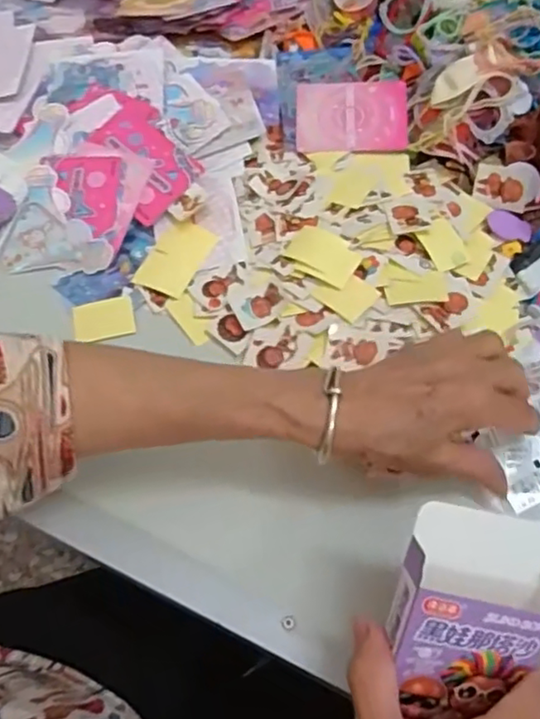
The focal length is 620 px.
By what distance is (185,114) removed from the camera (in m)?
0.507

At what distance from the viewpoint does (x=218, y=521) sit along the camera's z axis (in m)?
0.376

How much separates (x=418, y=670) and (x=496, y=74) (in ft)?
1.322

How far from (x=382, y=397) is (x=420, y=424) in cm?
2.4

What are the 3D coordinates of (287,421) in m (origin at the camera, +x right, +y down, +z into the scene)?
(0.012, 0.032, 0.310)

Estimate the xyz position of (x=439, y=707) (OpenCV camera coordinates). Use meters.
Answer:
(0.080, 0.161, 0.268)

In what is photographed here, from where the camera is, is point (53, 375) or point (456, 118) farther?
point (456, 118)

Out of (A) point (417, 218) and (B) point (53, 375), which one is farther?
(A) point (417, 218)

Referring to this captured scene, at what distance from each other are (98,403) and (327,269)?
0.190m

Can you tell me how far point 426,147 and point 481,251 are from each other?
0.319 feet

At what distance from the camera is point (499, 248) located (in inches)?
17.34

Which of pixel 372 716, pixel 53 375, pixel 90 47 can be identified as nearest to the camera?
pixel 372 716

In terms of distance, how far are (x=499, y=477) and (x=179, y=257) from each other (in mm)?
271

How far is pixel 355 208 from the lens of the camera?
0.450 metres

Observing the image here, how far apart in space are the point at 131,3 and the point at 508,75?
1.081 ft

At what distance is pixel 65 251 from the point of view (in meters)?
0.472

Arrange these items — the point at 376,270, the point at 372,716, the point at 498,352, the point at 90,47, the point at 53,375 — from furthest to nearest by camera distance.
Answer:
1. the point at 90,47
2. the point at 376,270
3. the point at 498,352
4. the point at 53,375
5. the point at 372,716

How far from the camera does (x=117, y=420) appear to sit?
312mm

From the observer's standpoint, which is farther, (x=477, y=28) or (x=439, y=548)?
(x=477, y=28)

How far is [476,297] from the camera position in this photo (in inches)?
16.57

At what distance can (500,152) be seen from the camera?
0.474m

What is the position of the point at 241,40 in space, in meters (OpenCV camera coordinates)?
(-0.017, -0.262, 0.529)

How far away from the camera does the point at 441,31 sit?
48.1cm
